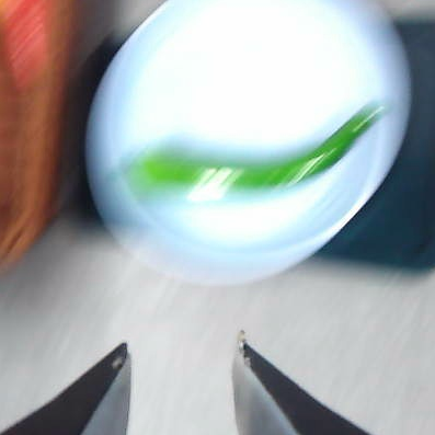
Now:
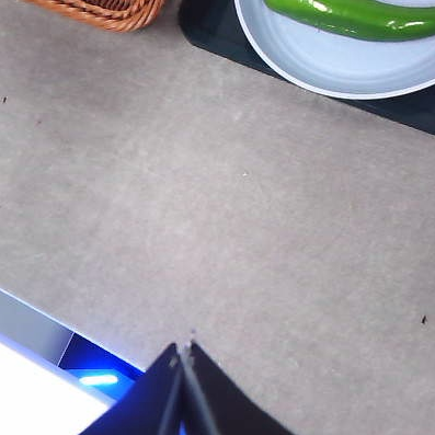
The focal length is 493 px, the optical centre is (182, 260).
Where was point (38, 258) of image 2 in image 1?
out of view
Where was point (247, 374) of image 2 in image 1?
out of view
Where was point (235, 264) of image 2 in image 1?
out of view
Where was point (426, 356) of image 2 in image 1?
out of view
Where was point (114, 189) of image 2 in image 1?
hidden
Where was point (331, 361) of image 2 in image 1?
out of view
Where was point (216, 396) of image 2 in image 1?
on the gripper
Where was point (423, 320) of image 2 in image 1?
out of view
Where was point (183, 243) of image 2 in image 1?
out of view
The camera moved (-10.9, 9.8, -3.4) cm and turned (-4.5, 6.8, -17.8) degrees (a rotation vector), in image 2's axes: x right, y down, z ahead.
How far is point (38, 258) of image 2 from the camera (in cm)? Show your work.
In image 1: out of view, so can't triangulate
Depth ≈ 41.9 cm
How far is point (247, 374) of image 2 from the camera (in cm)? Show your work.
In image 1: out of view, so can't triangulate
Depth ≈ 36.5 cm
